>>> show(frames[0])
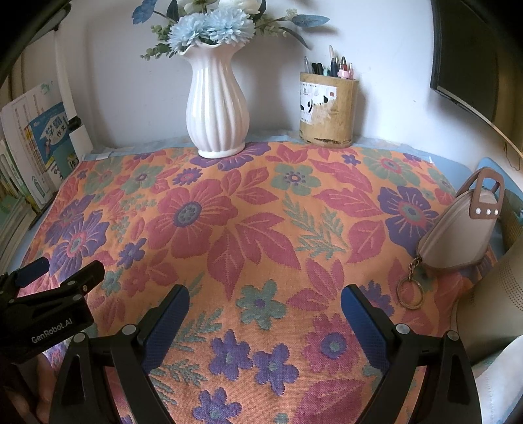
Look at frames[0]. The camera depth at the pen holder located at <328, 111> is 246mm.
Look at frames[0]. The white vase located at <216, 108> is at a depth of 216mm.
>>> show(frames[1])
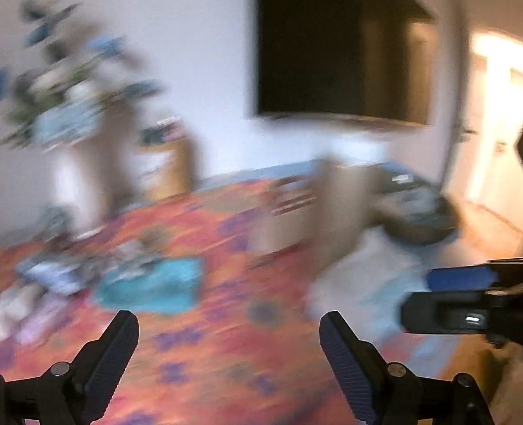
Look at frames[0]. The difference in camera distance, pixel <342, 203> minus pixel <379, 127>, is -126mm.
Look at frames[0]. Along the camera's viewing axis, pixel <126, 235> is 181mm out.
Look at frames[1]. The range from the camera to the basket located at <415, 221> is 386mm.
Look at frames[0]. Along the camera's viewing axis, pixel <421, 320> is 107mm out.
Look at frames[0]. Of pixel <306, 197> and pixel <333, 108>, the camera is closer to pixel <306, 197>.
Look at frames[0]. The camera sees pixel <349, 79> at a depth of 220mm.
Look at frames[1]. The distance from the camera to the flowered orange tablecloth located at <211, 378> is 205mm.
